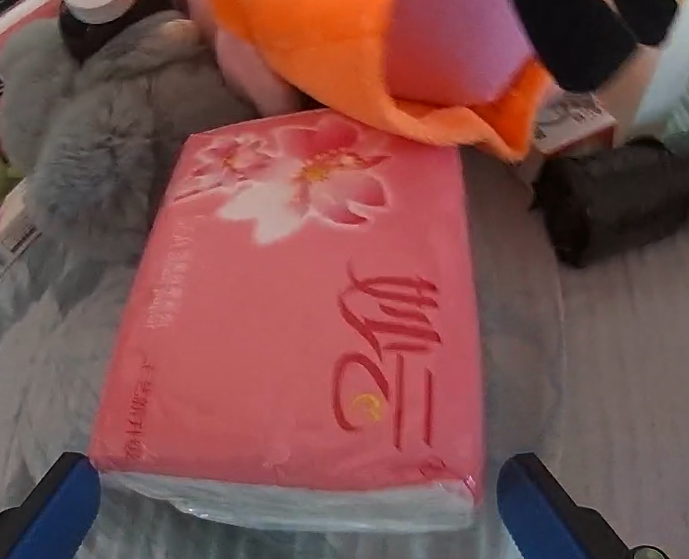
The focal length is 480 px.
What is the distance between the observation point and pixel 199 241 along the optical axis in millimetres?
115

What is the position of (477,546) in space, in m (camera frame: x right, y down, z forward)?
(0.037, 0.070, 0.111)

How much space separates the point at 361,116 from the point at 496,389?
0.278 feet

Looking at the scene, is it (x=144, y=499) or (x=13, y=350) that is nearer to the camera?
(x=144, y=499)

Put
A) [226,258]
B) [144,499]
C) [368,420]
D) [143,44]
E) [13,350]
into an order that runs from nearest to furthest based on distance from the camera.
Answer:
[368,420] < [226,258] < [144,499] < [143,44] < [13,350]

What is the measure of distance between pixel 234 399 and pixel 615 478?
4.19 inches

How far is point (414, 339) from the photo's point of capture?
3.58 inches

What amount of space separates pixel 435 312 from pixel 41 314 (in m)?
0.175

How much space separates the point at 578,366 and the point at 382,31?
0.352 feet

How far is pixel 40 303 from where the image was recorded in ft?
0.611

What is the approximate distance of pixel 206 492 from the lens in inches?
3.55

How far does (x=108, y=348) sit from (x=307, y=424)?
4.57 inches

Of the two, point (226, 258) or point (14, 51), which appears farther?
point (14, 51)

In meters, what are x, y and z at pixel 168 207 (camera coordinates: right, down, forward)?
(-0.048, -0.020, 0.125)

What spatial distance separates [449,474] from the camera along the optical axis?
76mm

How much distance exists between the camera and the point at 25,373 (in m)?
0.167

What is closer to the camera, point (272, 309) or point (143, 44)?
point (272, 309)

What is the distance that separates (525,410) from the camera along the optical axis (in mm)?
128

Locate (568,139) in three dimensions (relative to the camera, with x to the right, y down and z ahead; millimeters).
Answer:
(76, -48, 147)

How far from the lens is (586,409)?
0.411ft

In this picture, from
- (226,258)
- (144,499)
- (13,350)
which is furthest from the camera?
(13,350)

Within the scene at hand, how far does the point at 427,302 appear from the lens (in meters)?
0.095
